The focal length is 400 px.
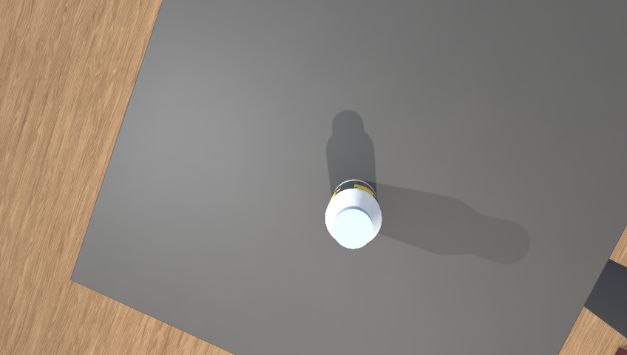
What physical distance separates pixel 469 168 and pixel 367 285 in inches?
6.42

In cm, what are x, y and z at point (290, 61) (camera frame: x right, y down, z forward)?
(-2.4, -12.1, 41.6)

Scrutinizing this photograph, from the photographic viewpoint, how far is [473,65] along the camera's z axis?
0.397 m

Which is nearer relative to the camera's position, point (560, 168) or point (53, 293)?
point (560, 168)

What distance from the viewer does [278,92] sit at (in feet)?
1.381

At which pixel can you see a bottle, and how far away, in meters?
[353,214], 0.295 meters

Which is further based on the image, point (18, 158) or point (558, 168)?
point (18, 158)

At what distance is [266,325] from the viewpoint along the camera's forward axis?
0.448 metres

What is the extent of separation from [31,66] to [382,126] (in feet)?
4.761

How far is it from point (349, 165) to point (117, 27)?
1.232 meters

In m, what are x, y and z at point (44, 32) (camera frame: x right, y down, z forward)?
(-0.911, -0.490, 1.353)

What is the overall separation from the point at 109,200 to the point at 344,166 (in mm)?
271

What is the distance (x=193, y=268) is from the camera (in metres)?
0.451

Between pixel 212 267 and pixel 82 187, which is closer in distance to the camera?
pixel 212 267

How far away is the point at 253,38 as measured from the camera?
16.47 inches

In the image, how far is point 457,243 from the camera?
1.364 ft

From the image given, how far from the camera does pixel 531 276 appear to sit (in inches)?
16.17

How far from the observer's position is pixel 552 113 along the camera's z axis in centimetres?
39.3
